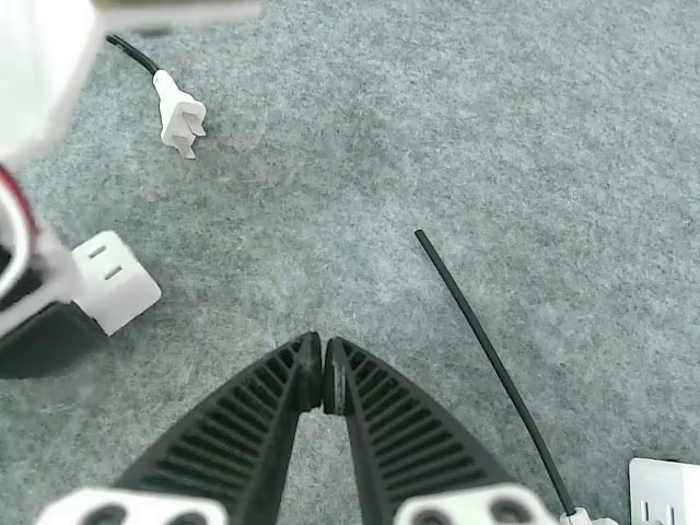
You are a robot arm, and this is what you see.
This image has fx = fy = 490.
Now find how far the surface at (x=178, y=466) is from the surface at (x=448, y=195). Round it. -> 20 cm.
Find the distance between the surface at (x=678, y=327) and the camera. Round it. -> 25 cm.
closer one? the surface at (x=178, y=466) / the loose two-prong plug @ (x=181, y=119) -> The surface at (x=178, y=466).
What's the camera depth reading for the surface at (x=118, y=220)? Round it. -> 22 cm.
